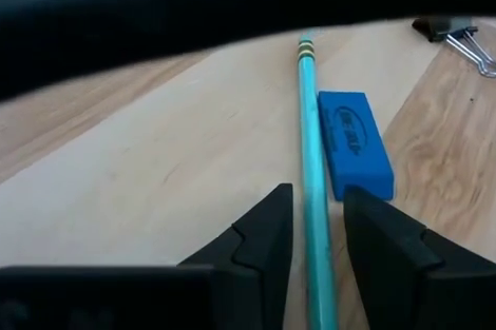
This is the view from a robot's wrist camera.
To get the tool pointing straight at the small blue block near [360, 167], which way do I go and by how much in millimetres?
Right by 13 mm, up by 11 mm

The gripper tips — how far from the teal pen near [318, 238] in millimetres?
19 mm

